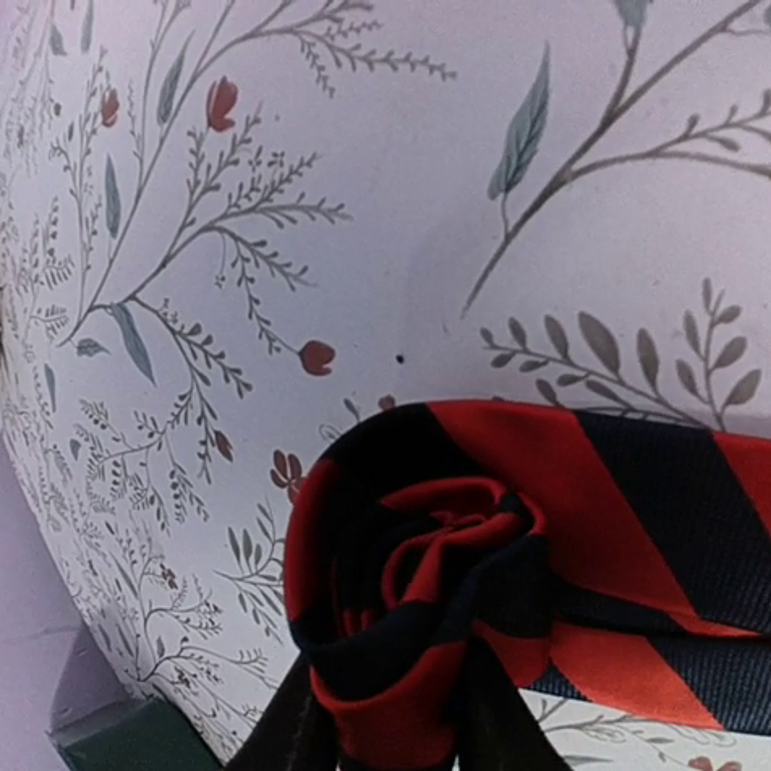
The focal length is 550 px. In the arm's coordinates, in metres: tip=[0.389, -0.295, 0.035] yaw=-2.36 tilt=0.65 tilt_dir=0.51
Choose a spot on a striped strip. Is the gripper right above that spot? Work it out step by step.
Striped strip: pixel (671, 470)
Spot straight below the gripper: (484, 578)
Error right in the image: about 0.037 m
Error up in the image: about 0.040 m
Image right, in the arm's axes = (cos(yaw), sin(yaw)) = (cos(-2.36), sin(-2.36)) = (-0.710, -0.704)
Image up, in the arm's axes = (-sin(yaw), cos(yaw)) = (0.704, -0.710)
Move = error right * image right + error up * image up = 0.037 * (-0.710, -0.704) + 0.040 * (0.704, -0.710) = (0.002, -0.054) m
Target = tip + move = (0.389, -0.295) + (0.002, -0.054) = (0.391, -0.349) m
Length of the move = sqrt(0.002^2 + (-0.054)^2) = 0.054 m
Lined up (within 0.02 m)? 0.054 >= 0.02, so no
